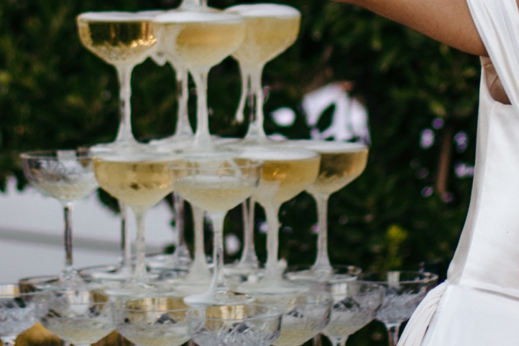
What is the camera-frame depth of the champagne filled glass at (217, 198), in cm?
259.2
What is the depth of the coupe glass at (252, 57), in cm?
277.0
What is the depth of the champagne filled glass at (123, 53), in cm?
275.6
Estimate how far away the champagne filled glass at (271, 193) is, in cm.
269.3
